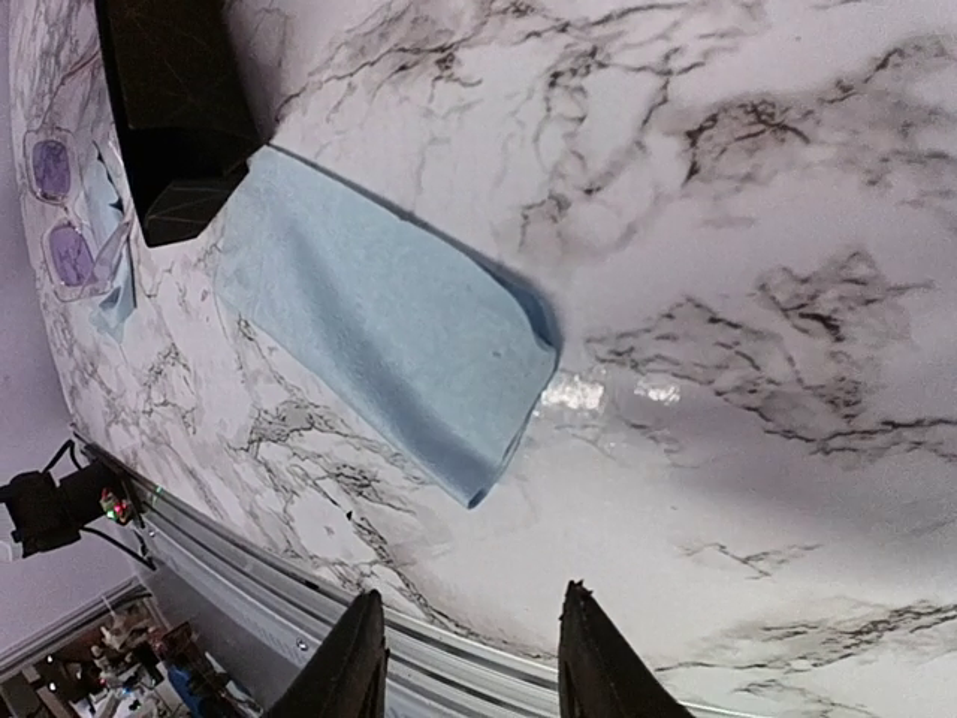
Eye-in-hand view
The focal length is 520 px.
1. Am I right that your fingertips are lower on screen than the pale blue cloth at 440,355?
Yes.
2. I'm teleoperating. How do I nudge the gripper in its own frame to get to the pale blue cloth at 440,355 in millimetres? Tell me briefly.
8 millimeters left, 26 millimeters up and 66 millimeters forward to reach the pale blue cloth at 440,355.
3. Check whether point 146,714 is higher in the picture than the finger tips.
No.
